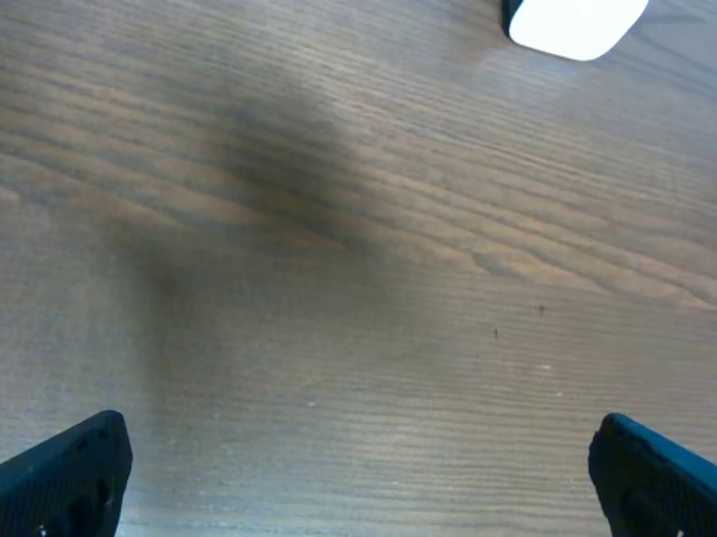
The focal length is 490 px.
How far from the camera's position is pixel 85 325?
0.720 feet

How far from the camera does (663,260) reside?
0.344m

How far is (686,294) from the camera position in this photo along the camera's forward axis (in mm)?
341

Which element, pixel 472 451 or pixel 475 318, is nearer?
pixel 472 451

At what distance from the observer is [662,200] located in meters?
0.360

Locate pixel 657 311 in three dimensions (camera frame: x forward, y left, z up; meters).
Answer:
(0.329, -0.204, -0.029)

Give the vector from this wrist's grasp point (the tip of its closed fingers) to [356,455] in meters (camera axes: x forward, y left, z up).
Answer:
(0.146, 0.000, -0.060)

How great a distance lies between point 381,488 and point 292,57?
0.250m

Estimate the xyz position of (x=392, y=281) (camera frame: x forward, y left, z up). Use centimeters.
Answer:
(27.3, -1.9, -0.7)

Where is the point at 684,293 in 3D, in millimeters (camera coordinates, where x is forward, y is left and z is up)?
(342, -232, -18)

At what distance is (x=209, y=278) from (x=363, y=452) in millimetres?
117

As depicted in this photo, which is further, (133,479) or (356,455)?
(356,455)

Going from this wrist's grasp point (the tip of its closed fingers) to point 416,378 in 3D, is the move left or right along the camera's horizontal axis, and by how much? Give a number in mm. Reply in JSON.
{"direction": "right", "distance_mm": 32}

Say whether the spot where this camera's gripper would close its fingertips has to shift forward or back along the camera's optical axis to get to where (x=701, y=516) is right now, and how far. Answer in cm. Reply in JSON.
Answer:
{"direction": "back", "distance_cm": 2.8}

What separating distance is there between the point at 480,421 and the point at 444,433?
0.023 metres

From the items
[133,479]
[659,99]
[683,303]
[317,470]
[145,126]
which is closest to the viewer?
[133,479]

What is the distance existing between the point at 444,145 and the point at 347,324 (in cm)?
13.5

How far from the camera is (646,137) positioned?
1.226 feet

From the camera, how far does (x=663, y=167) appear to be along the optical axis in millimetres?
371

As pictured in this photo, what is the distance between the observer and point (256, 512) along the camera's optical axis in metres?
0.220

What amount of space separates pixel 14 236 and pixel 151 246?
5.9 centimetres

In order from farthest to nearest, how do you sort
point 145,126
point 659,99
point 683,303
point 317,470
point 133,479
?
point 659,99 > point 683,303 > point 145,126 > point 317,470 > point 133,479

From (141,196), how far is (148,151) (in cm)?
2.6

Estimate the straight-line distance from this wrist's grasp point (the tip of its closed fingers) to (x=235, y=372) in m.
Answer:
0.152

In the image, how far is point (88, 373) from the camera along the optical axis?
0.705 ft

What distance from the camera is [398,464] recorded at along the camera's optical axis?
246 mm

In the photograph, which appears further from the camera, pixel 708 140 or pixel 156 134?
pixel 708 140
